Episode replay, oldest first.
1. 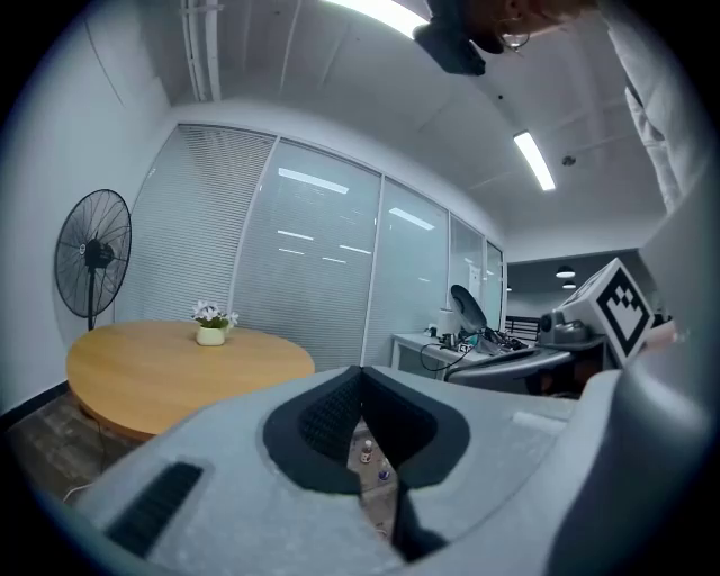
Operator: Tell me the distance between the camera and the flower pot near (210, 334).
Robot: 1.9 ft
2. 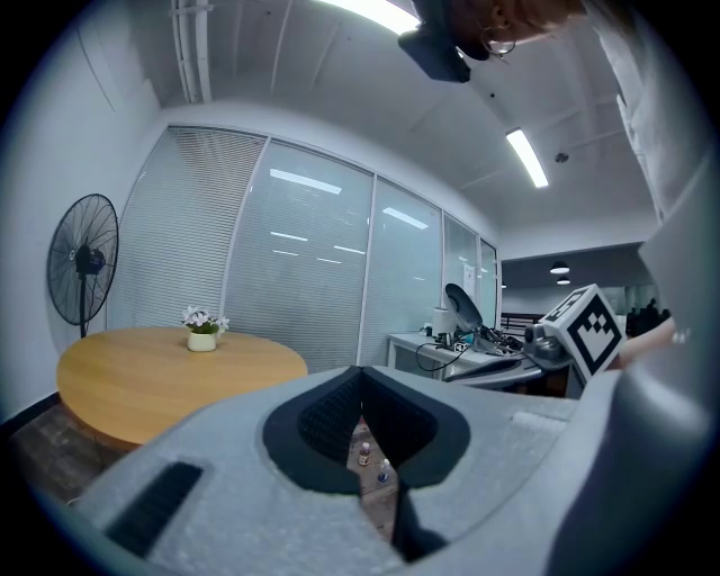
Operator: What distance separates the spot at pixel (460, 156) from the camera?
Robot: 7.5 ft
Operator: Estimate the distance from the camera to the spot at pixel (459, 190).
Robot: 8.1 ft
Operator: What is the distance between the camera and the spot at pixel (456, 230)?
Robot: 7.5 ft
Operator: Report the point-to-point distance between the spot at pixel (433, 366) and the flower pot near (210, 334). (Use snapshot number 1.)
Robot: 7.0 ft
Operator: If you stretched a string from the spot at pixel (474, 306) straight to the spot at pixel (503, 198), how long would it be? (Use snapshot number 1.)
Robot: 12.0 ft
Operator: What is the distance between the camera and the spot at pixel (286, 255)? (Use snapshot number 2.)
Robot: 4.0 ft
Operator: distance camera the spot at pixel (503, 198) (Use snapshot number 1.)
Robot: 9.9 ft
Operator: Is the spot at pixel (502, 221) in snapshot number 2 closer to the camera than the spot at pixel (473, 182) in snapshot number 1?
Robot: No
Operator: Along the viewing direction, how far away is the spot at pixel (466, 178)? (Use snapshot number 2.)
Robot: 8.6 ft
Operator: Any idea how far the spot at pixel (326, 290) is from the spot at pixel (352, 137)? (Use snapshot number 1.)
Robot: 5.5 ft
